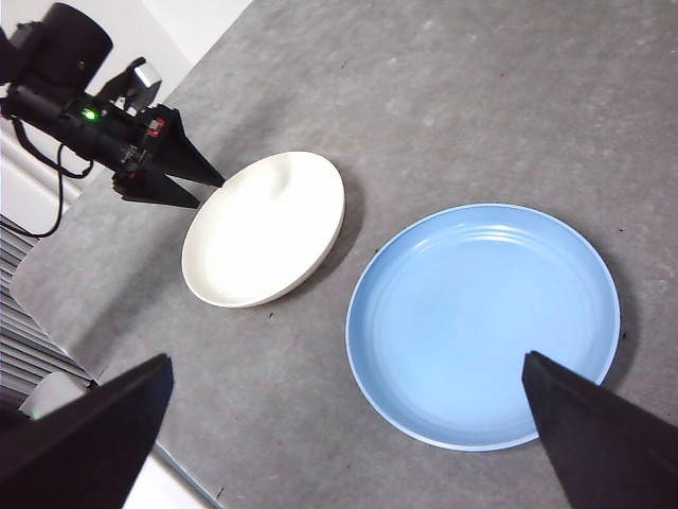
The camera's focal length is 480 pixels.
Query: Could you tell me how far to the left or right the blue plate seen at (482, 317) is from the fingers, in inches?
Result: Right: 4.1 in.
Query: What advance is still needed to bring the fingertips level with the blue plate, in inches?
Result: ~8.8 in.
